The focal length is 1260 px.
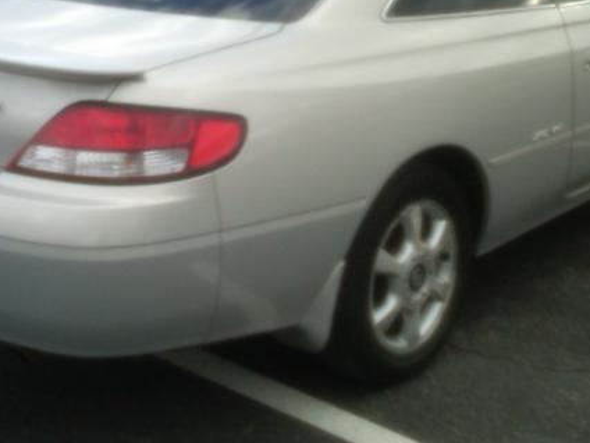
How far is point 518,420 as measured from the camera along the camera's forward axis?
12.0ft

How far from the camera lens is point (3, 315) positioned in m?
3.09

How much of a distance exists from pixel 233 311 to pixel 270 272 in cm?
14

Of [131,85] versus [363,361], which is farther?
[363,361]

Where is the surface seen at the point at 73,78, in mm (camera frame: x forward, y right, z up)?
(3083, -548, 352)

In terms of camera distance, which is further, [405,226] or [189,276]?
[405,226]

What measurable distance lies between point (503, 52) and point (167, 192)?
57.8 inches

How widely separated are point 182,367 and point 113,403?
0.31 metres

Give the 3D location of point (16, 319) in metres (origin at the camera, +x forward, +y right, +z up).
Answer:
(3.08, -0.68, -0.24)

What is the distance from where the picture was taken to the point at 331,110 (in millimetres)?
3340

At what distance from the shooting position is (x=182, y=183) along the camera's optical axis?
3.02 m

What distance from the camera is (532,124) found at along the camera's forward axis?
4.12 m

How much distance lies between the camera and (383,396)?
3.79 m

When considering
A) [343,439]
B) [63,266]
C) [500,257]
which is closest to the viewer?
[63,266]

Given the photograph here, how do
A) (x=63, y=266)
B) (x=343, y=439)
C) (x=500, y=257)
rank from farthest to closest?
(x=500, y=257)
(x=343, y=439)
(x=63, y=266)

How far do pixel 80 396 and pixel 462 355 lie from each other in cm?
122

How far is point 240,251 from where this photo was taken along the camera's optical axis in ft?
10.3

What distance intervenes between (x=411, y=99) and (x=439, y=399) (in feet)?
2.96

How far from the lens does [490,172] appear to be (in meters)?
3.97

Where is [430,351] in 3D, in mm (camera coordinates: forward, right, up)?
(3912, 420, -402)

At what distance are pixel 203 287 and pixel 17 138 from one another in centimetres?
60

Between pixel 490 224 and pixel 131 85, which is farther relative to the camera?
pixel 490 224

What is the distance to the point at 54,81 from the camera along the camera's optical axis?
3.12m
